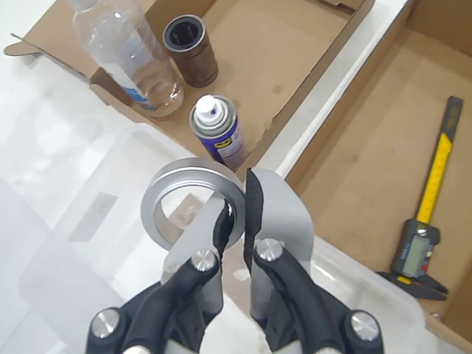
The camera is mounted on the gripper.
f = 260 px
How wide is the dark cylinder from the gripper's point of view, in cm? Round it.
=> 5
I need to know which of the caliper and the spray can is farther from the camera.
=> caliper
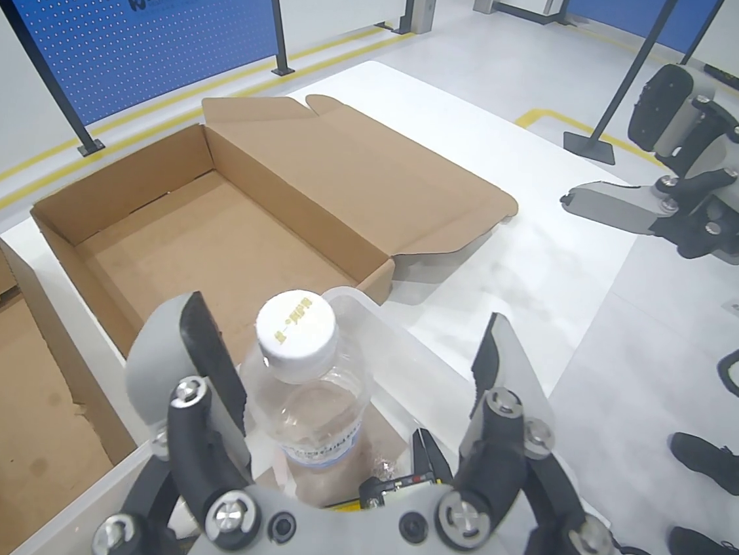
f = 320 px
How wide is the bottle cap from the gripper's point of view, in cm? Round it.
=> 3
